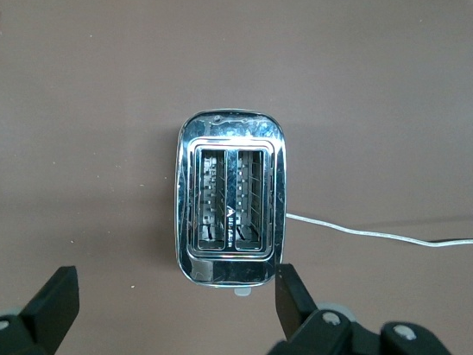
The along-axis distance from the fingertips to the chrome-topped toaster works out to 30 cm.
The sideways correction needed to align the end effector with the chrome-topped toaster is 6 cm to the right.
